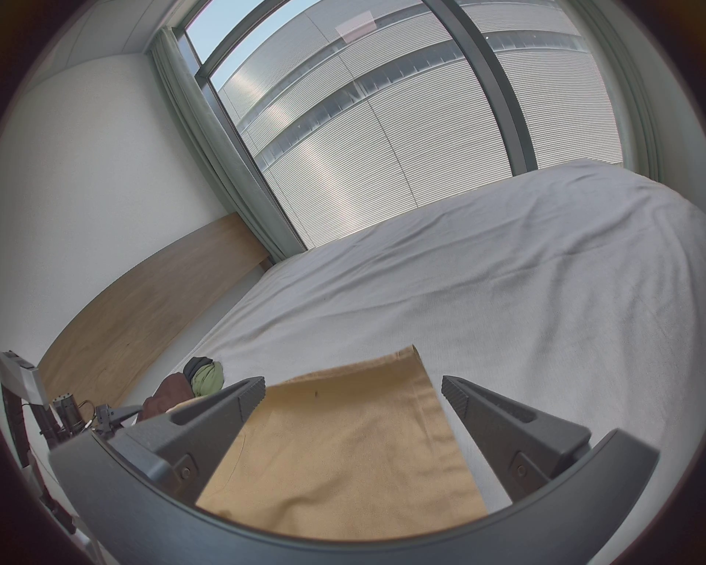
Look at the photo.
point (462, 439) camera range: 12.6 centimetres.
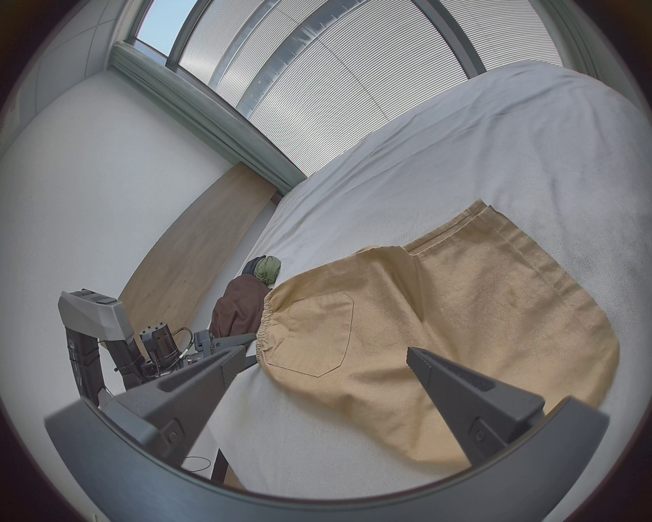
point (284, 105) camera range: 94.4 centimetres.
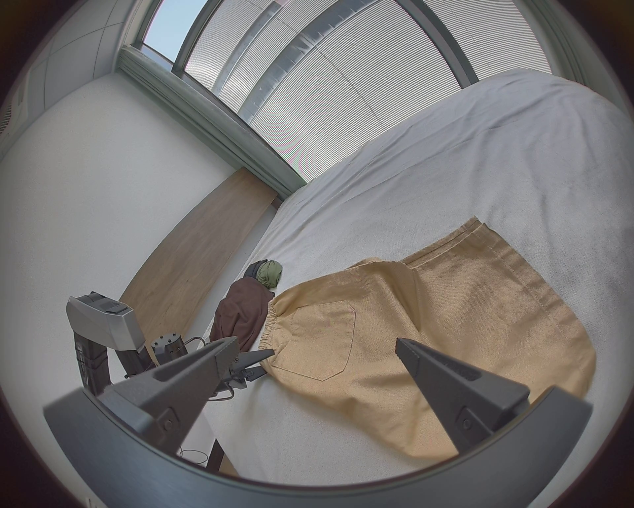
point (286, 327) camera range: 32.2 centimetres.
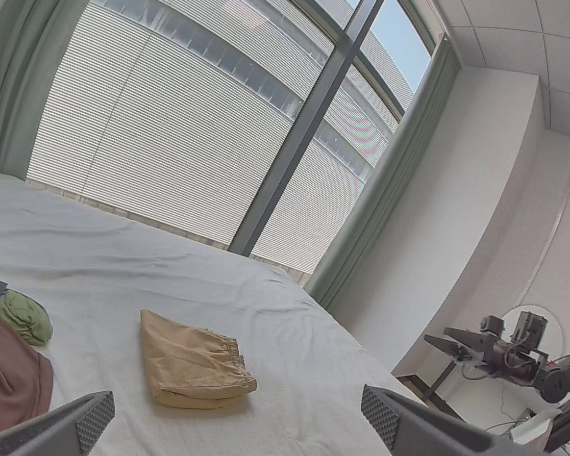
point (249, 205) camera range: 180.1 centimetres.
